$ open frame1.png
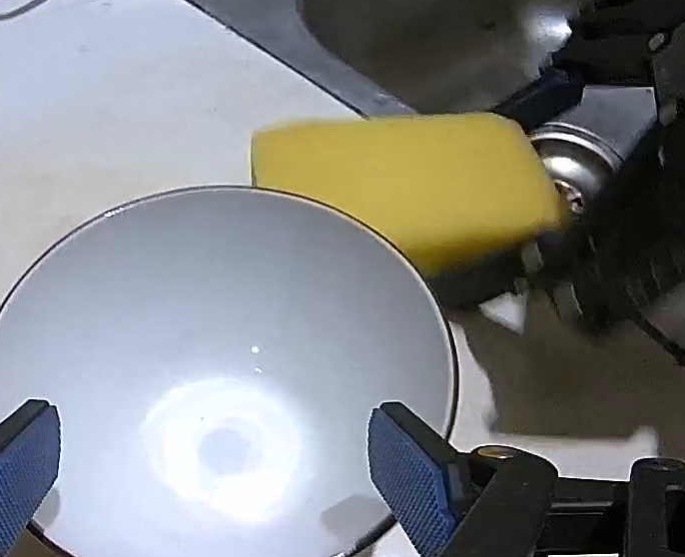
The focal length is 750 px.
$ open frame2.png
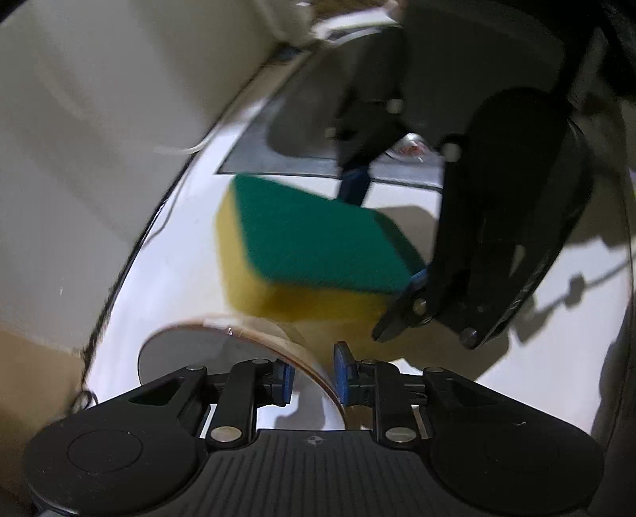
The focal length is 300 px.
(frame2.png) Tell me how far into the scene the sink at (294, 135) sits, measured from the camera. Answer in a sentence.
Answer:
The distance between the camera and the sink at (294, 135) comes out to 12.8 inches.
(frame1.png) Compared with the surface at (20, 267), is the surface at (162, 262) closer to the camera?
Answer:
Yes.
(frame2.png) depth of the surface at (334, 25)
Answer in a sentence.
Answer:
The depth of the surface at (334, 25) is 18.2 inches.
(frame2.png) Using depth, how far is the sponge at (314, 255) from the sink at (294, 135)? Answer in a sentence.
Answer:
The estimated distance from the sink at (294, 135) to the sponge at (314, 255) is 10.2 inches.
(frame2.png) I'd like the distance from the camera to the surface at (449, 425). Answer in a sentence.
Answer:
Relative to the camera, the surface at (449, 425) sits at a depth of 2.4 inches.
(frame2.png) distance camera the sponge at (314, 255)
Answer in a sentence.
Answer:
The sponge at (314, 255) sits 4.8 inches from the camera.
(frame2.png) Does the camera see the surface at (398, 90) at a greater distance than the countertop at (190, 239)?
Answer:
No.
